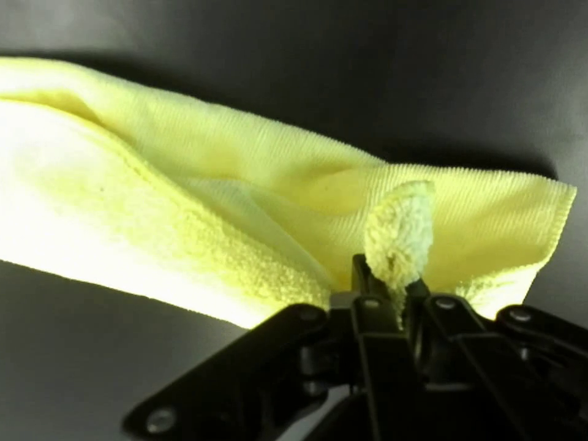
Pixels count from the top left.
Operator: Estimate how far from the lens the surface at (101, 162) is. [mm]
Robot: 229 millimeters
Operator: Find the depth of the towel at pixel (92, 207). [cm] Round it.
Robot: 24 centimeters
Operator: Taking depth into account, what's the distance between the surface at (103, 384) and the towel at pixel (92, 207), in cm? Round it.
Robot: 19 centimeters
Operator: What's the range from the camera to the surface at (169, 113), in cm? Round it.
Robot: 23 centimeters
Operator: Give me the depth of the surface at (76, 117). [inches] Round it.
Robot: 9 inches
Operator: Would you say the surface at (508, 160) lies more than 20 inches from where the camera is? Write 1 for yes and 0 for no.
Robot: 0
